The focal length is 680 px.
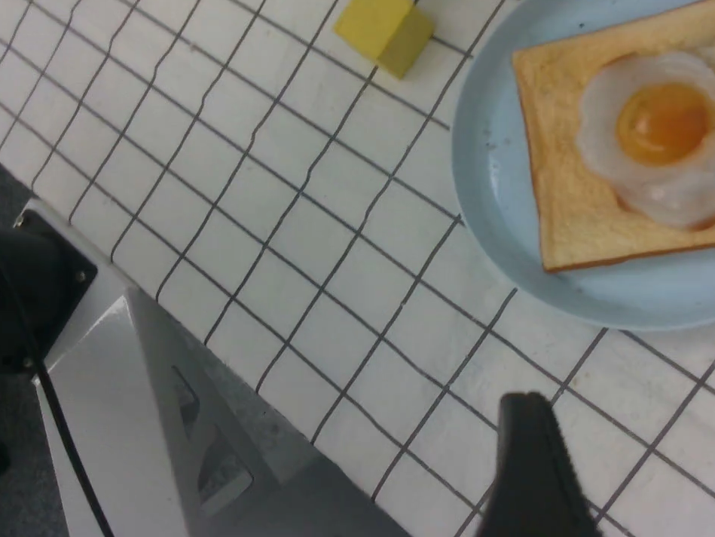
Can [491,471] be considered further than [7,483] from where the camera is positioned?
No

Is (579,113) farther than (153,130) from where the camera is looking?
No

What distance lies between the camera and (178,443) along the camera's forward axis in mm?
509

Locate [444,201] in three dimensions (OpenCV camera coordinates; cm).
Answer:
(4.9, -3.8, 38.5)

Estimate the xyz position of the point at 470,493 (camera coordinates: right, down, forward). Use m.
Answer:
(0.060, 0.119, 0.357)

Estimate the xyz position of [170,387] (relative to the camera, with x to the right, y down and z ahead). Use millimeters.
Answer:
(-136, 87, 505)

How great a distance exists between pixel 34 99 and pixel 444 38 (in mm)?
342

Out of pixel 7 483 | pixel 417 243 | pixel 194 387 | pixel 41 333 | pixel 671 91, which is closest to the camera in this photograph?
pixel 671 91

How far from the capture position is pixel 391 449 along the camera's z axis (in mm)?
380

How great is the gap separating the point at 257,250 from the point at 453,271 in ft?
0.438

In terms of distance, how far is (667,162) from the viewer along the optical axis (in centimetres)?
30.6

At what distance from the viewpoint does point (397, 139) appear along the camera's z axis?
1.327 ft

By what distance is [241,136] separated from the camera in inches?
18.02

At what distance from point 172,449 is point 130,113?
0.244m

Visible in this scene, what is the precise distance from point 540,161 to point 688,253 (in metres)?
0.084

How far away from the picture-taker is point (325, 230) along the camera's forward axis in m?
0.418

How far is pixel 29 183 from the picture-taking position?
54.4 centimetres

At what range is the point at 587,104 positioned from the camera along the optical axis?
33.3 cm

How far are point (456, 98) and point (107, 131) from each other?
10.93 inches

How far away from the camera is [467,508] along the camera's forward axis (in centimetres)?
35.7

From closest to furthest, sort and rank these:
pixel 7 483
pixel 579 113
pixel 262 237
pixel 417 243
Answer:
1. pixel 579 113
2. pixel 417 243
3. pixel 262 237
4. pixel 7 483

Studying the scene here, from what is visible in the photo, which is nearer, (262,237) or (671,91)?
(671,91)

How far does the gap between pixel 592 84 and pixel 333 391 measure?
0.719 ft
